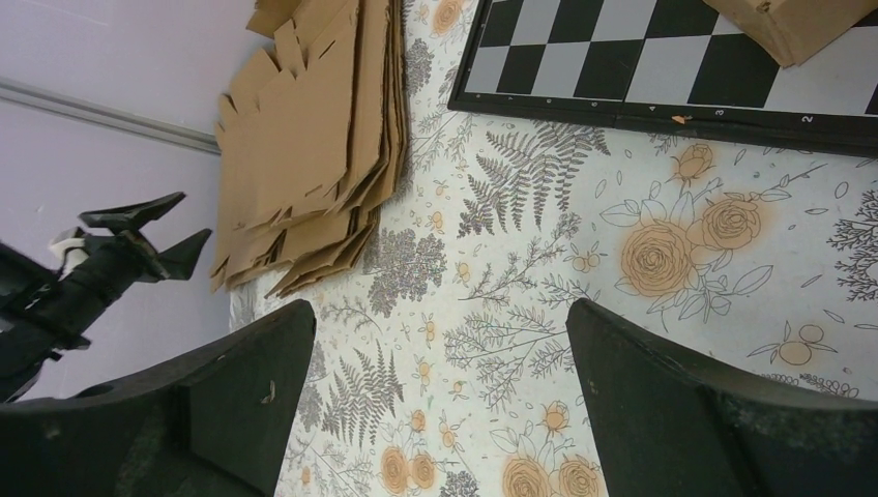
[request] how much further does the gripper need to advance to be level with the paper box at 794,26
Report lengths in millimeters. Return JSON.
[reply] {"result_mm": 97}
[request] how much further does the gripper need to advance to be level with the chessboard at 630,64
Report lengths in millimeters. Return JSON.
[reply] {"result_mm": 166}
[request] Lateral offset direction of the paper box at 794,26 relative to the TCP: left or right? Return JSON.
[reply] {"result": "right"}
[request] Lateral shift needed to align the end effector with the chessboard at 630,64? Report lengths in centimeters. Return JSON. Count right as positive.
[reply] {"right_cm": 10.8}
